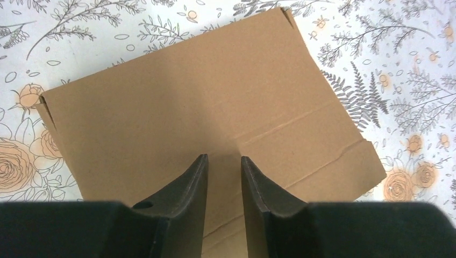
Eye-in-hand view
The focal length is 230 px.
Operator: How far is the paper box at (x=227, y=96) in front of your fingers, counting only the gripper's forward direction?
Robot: Looks like 4.1 centimeters.
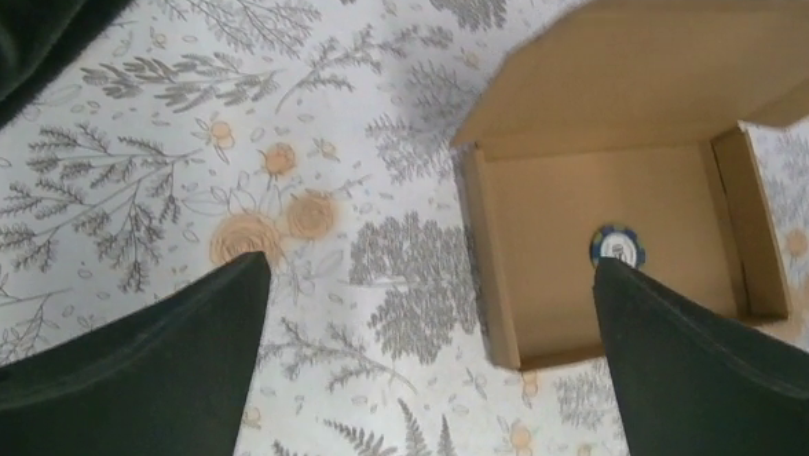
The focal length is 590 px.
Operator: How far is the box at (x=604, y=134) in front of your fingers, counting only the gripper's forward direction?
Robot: Looks like 19.4 centimeters.
